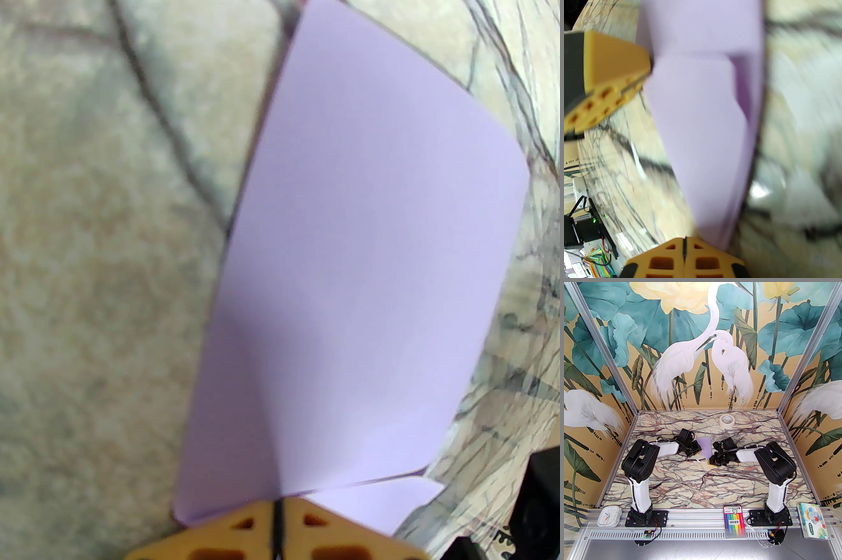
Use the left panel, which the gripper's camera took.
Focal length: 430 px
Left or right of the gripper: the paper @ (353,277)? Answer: Right.
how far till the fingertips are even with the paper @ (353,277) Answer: 1.4 centimeters.
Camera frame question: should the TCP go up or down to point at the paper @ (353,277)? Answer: Up.
